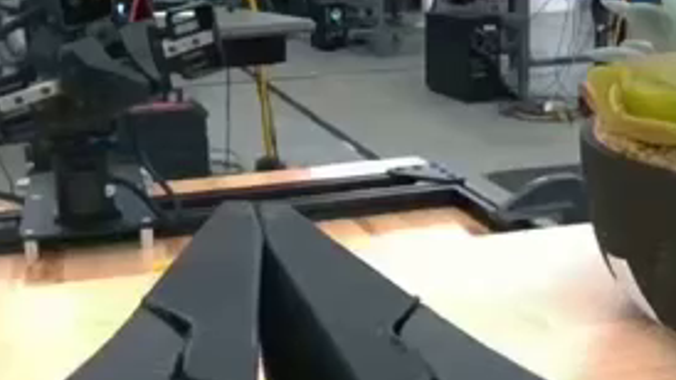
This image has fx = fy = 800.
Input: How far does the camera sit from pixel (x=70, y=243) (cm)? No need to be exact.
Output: 73
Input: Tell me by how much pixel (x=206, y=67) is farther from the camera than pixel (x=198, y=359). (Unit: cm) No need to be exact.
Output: 55
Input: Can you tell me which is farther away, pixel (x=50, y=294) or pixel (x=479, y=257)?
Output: pixel (x=50, y=294)
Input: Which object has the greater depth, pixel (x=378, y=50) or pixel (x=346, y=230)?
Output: pixel (x=378, y=50)
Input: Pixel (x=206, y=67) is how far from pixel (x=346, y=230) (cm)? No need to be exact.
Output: 24
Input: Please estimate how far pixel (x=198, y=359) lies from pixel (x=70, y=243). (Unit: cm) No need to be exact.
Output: 70
